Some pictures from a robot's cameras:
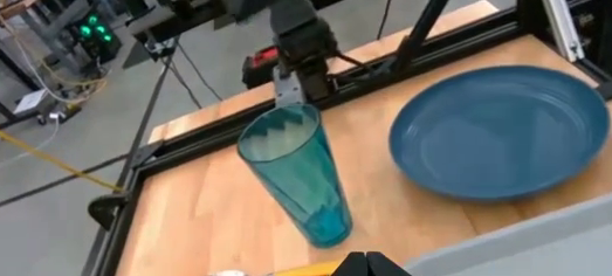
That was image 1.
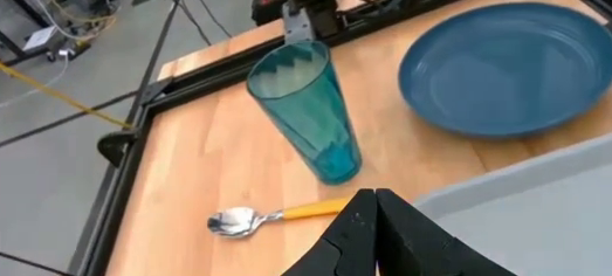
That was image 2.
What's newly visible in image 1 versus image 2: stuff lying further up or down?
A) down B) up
B) up

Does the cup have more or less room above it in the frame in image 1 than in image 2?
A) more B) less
A) more

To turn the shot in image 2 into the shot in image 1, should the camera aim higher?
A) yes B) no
A) yes

